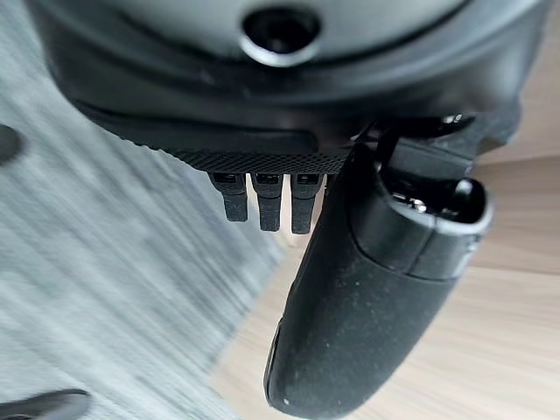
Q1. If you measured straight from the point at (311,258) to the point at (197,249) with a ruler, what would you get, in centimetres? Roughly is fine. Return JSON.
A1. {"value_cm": 67}

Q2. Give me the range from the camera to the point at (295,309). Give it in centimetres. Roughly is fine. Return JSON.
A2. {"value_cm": 7}

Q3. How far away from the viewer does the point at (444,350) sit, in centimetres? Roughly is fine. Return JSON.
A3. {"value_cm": 38}

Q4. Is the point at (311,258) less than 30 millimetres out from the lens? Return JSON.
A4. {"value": false}

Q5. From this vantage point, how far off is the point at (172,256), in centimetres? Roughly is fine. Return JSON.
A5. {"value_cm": 65}

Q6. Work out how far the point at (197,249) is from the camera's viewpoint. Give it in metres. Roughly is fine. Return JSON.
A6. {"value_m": 0.68}

